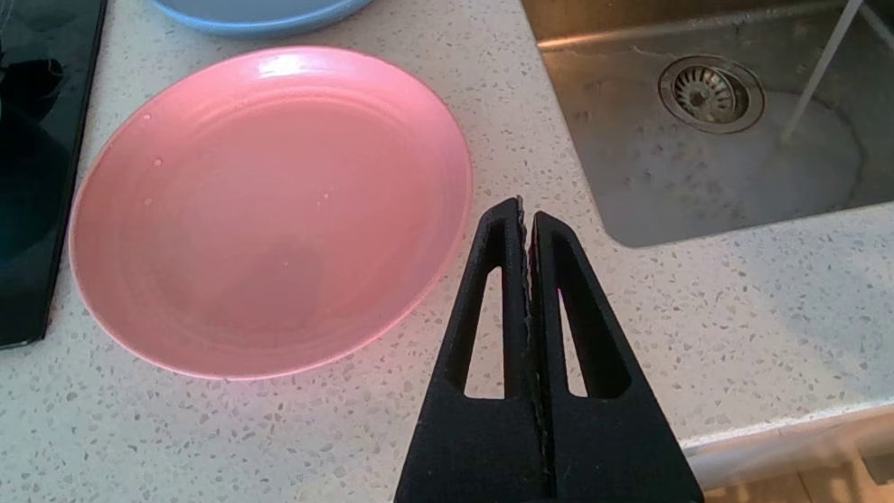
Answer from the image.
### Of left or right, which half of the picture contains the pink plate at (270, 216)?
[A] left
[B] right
A

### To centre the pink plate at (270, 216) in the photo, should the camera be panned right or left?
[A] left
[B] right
A

